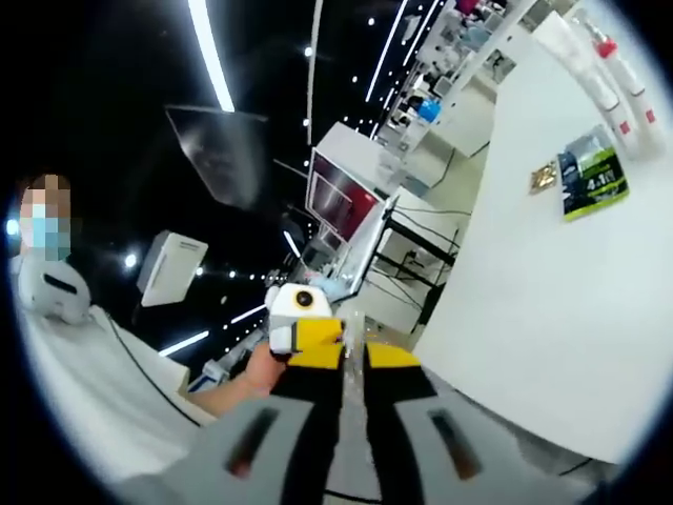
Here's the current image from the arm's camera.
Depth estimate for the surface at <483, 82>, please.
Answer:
194.4 cm
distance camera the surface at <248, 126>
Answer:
41.4 cm
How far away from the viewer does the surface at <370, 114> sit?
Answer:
511.8 cm
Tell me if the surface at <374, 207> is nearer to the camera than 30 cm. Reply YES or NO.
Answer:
NO
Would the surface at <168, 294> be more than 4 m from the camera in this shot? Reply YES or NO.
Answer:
NO
